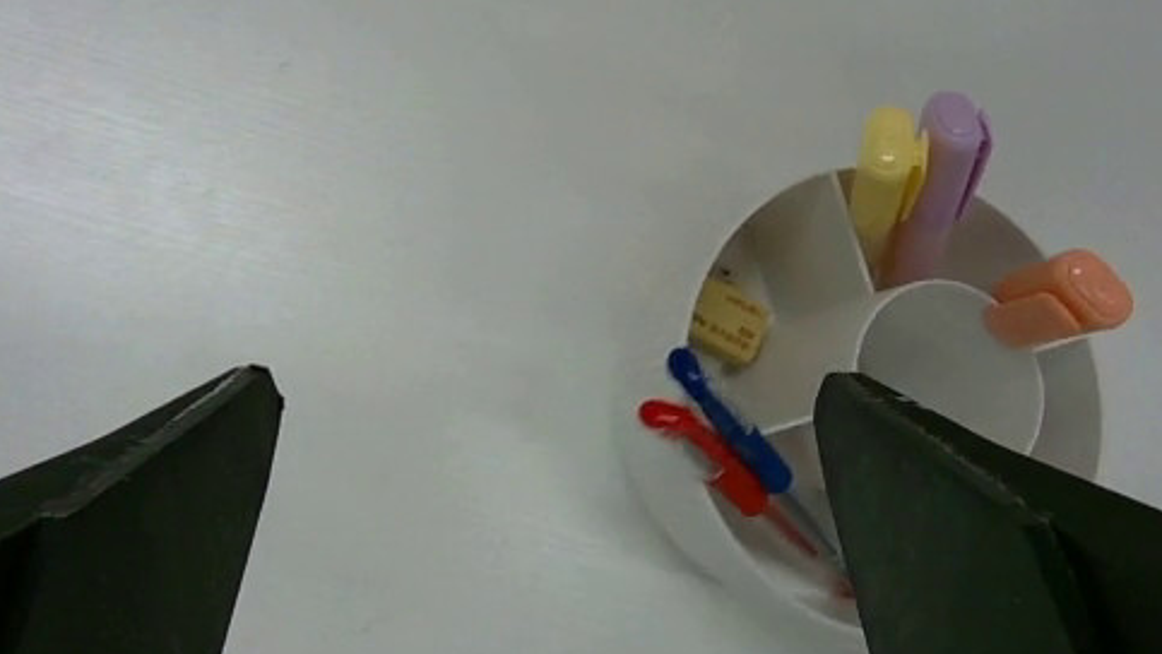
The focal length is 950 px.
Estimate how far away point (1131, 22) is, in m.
0.462
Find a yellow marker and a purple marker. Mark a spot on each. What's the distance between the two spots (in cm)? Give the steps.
Yellow marker: at (893, 152), depth ≈ 27.1 cm
Purple marker: at (958, 128), depth ≈ 27.2 cm
Difference in the image plane ≈ 2.1 cm
Depth difference = 27.2 − 27.1 = 0.1 cm
Distance = √(difference in the image plane² + depth difference²) = √(2.1² + 0.1²) = 2.1 cm
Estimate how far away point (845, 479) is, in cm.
13.3
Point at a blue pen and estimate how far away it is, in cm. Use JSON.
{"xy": [749, 443], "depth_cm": 26.7}
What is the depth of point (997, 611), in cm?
8.8
